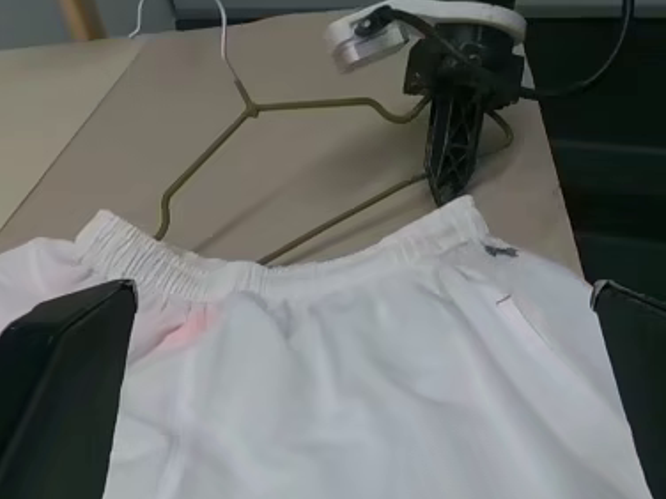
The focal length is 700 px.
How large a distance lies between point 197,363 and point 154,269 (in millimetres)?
83

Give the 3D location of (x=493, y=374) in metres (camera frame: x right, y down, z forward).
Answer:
(0.072, 0.057, 0.318)

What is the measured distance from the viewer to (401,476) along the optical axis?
0.282 metres

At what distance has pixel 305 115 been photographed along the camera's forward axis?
566 mm

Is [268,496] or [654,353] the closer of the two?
[654,353]

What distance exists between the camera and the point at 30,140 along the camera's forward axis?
23.83 inches

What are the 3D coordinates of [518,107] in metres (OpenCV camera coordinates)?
(0.136, -0.106, 0.529)

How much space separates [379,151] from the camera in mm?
508

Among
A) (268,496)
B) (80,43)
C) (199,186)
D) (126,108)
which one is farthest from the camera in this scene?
(80,43)

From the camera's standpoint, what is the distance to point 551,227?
1.353ft

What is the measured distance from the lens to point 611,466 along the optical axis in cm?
27.2

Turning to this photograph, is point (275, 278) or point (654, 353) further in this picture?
point (275, 278)

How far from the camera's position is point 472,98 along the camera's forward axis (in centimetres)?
43.2

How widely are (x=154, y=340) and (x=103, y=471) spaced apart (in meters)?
0.276

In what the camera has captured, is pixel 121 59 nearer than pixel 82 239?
No

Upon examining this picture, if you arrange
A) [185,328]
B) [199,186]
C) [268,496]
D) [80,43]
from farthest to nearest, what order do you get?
[80,43] > [199,186] > [185,328] > [268,496]

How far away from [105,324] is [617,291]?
0.070m

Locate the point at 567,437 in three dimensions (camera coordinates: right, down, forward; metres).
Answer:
(0.095, 0.077, 0.288)

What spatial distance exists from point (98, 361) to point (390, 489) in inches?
8.51

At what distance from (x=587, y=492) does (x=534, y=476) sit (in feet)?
0.066

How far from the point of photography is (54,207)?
19.91 inches

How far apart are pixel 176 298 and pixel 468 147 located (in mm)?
202

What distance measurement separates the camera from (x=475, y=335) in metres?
0.337
